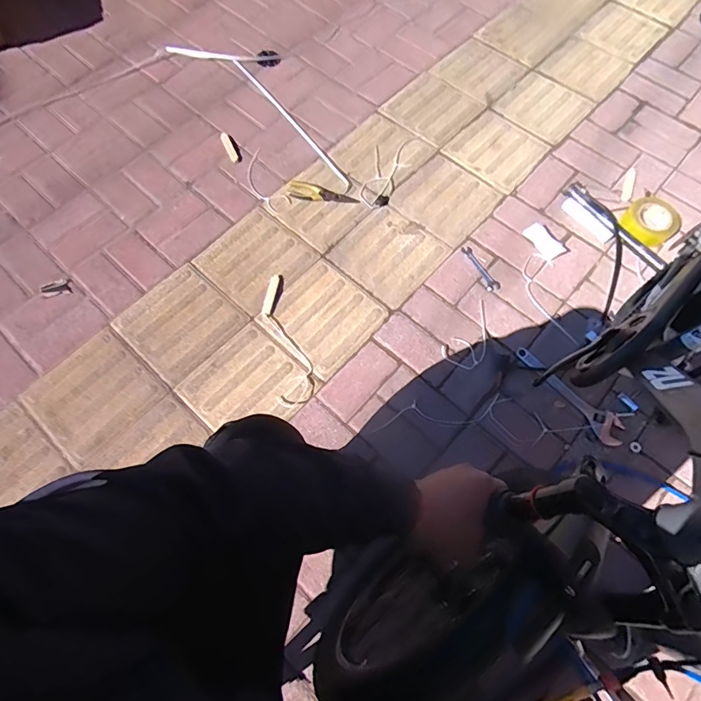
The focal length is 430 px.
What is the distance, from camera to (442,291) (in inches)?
42.66

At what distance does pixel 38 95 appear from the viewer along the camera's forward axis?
4.621ft

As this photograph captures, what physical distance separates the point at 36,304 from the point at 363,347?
2.752ft

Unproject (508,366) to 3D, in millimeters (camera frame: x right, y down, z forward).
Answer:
(366, 38, 997)

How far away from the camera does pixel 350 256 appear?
1126mm

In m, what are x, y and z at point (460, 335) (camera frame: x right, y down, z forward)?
(0.267, -0.036, 1.042)

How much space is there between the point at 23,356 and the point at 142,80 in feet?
3.252

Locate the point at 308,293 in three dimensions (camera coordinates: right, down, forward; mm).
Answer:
(-107, -145, 1089)

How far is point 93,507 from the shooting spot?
0.280 m

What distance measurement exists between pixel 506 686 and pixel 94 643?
80.6cm

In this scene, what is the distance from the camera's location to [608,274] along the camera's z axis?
1091 millimetres

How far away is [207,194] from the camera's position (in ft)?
3.996

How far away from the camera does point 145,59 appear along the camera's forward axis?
1.414 metres

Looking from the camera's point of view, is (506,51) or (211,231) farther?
(506,51)

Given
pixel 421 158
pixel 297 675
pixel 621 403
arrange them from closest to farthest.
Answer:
1. pixel 297 675
2. pixel 621 403
3. pixel 421 158

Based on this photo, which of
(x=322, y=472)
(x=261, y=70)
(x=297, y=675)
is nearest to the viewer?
(x=322, y=472)

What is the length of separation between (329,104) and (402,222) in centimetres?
47.3

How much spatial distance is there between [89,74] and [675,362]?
1.751 m

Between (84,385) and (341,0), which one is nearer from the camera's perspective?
(84,385)

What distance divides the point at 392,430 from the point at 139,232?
0.870 m

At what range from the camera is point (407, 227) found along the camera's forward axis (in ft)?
3.779

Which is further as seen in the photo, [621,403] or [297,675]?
[621,403]

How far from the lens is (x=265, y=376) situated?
1.016 meters
